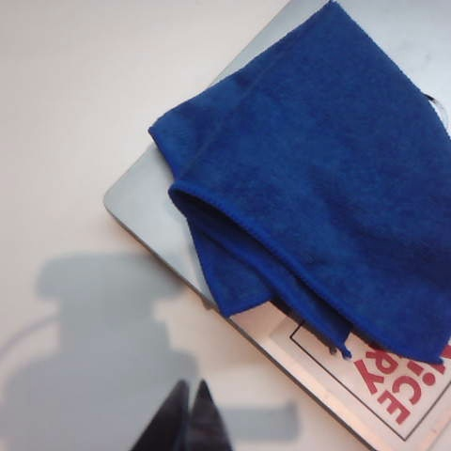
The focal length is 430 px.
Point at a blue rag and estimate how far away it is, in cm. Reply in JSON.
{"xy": [326, 196], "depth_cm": 21.3}
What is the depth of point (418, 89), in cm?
23.6
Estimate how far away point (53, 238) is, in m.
0.278
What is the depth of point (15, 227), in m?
0.282
